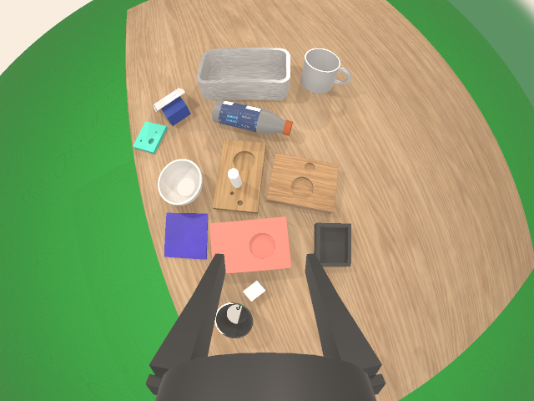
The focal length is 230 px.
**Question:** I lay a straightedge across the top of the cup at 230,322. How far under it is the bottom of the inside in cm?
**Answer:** 4.4 cm

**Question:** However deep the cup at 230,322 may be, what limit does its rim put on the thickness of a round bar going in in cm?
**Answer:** 5.9 cm

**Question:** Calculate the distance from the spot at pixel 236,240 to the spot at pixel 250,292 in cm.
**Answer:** 9.6 cm

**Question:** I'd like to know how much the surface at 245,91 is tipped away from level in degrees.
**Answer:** 90 deg

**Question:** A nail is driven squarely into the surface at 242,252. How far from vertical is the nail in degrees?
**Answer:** 0 deg

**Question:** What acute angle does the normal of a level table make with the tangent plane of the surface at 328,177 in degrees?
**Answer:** 90 deg

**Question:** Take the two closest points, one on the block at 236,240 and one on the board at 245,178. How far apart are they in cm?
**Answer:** 1.5 cm

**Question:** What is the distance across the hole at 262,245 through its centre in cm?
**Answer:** 4.4 cm

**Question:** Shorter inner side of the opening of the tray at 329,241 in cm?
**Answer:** 5.2 cm

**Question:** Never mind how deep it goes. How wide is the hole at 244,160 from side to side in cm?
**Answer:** 4.2 cm

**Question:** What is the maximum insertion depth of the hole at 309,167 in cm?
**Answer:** 0.6 cm

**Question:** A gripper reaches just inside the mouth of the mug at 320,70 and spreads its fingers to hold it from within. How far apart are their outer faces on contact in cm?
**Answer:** 7.4 cm

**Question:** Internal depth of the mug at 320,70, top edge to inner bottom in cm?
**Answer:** 7.0 cm

